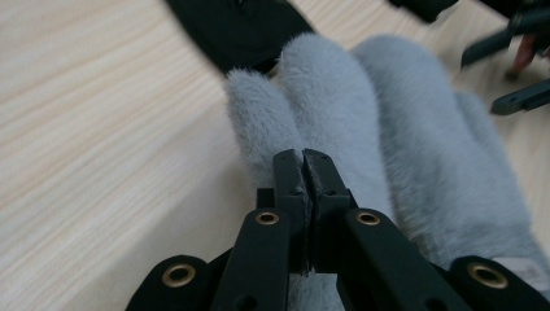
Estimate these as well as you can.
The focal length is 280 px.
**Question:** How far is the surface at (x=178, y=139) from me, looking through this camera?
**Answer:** 17.0 cm

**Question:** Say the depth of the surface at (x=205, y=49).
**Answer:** 19.9 cm

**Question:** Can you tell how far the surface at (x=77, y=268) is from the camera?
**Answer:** 12.8 cm

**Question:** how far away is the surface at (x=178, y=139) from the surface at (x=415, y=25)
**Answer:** 28.1 cm

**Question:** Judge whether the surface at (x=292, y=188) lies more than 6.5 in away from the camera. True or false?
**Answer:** false

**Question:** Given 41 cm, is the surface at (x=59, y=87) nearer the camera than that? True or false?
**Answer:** true

